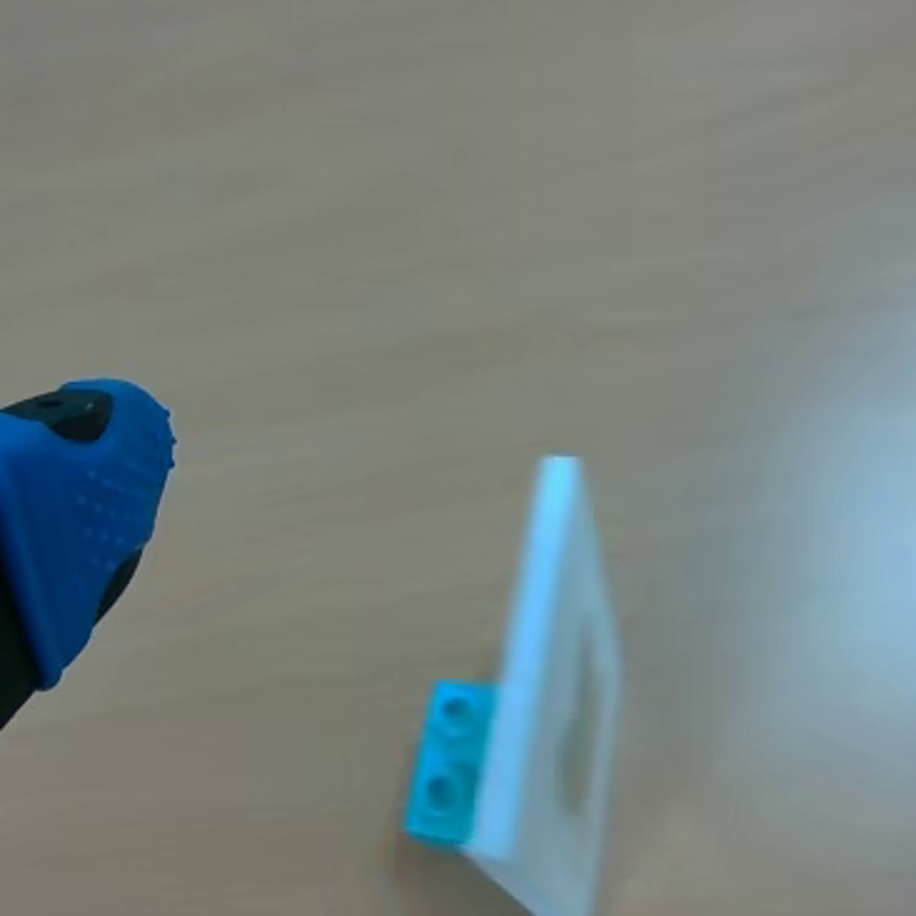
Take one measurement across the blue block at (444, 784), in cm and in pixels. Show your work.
Actual span: about 3.1 cm
Edges: (434, 843), (464, 681)
Span in the image = sqrt((464 - 434)^2 + (843 - 681)^2) = 165 px
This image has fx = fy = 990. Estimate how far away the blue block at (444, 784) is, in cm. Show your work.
Depth = focal length * actual span / span in the image = 990 * 3.1 / 165 = 18.6 cm
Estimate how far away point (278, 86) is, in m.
0.359
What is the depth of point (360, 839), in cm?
21.1
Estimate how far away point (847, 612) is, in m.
0.222
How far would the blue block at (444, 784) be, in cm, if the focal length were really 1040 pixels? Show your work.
Depth = focal length * actual span / span in the image = 1040 * 3.1 / 165 = 19.5 cm
